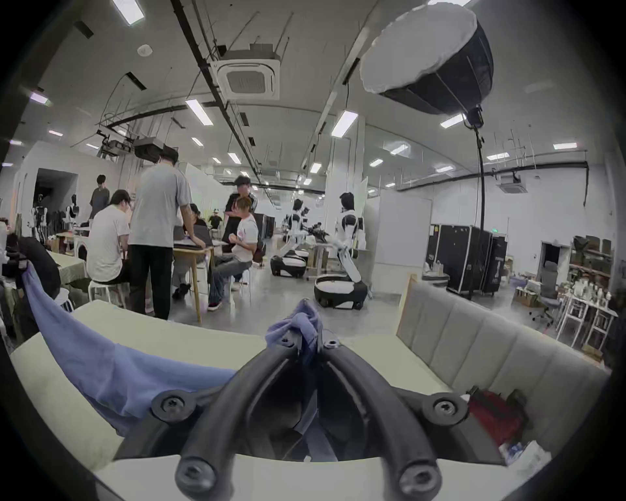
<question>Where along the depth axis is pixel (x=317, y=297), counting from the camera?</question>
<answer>Somewhere near 97.8 in.</answer>
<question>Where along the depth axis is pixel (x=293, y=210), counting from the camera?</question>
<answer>Somewhere near 139.8 in.</answer>
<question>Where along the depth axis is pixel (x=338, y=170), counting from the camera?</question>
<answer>Somewhere near 217.3 in.</answer>
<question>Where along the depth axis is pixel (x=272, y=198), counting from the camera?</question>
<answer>Somewhere near 291.6 in.</answer>
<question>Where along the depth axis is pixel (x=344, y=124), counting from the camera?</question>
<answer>Somewhere near 135.2 in.</answer>
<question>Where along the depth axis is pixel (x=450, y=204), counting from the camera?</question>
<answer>Somewhere near 216.9 in.</answer>
